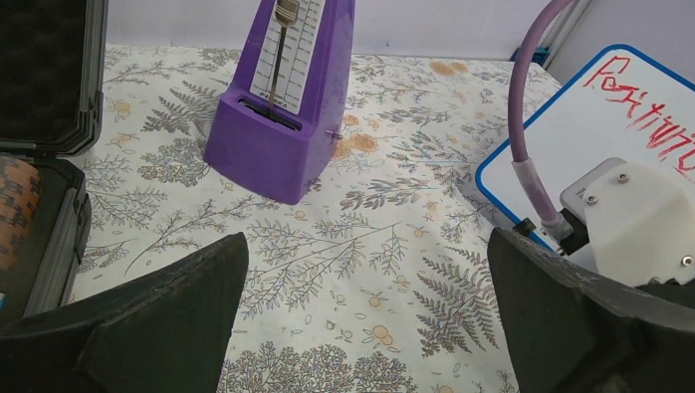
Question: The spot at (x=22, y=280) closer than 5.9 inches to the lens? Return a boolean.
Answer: False

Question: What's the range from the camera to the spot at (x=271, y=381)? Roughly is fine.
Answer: Approx. 10 inches.

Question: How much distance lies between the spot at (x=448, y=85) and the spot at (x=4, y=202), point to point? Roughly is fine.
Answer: Approx. 21 inches.

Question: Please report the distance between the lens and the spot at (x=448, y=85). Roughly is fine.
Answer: Approx. 24 inches.

